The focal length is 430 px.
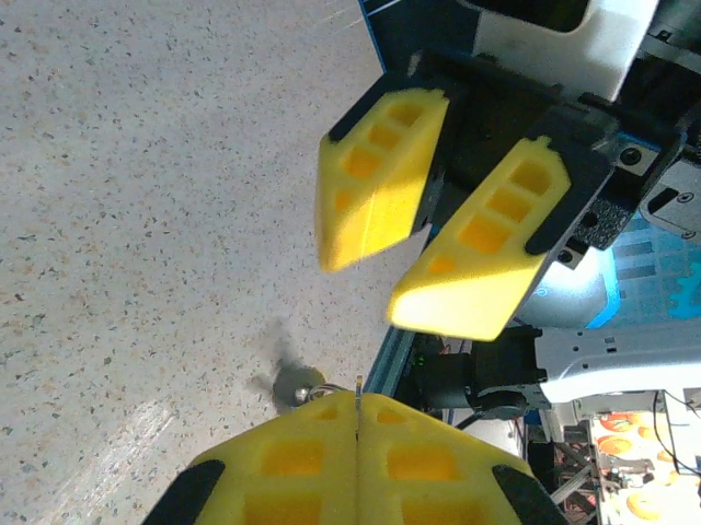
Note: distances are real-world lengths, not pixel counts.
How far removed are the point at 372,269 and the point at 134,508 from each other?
0.319 meters

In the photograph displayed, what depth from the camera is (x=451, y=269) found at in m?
0.106

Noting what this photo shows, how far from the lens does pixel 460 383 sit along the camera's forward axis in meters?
0.458

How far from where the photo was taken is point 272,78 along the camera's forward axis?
36.8cm

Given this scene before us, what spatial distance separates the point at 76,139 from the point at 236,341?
147 mm

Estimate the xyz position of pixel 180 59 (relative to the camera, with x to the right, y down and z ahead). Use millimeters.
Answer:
(-113, -134, 279)

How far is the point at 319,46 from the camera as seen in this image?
1.497 ft

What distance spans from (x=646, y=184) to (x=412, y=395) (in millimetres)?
382

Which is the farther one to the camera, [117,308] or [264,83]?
[264,83]

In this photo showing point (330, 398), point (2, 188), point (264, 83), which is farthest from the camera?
point (264, 83)

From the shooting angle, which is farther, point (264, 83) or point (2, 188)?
point (264, 83)

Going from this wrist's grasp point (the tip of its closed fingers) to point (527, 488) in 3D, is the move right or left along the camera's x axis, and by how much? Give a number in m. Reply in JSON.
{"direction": "right", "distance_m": 0.023}

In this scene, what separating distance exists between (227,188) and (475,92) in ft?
0.654

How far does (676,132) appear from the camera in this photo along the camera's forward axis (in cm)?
13.2

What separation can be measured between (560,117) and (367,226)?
6.5 centimetres

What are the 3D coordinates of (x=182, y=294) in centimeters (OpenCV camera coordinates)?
(-9.9, 1.9, 24.9)

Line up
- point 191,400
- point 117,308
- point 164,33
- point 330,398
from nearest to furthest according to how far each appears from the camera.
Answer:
point 330,398 < point 117,308 < point 191,400 < point 164,33

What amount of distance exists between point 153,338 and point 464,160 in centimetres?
18.2

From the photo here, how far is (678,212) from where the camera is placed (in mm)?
204

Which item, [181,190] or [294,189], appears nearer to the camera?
[181,190]

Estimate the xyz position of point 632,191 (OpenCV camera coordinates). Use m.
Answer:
(0.096, -0.024, 0.144)

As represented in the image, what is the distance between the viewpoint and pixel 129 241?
226 millimetres

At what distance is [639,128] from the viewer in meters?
0.135

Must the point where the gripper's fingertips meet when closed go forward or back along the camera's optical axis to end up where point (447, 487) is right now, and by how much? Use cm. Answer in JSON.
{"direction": "back", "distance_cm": 3.5}

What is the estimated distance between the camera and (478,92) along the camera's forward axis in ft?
0.476

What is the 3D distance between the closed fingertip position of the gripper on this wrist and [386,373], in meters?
0.368

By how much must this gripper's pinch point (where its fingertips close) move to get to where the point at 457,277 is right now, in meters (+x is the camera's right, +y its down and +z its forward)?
(0.025, -0.030, 0.012)
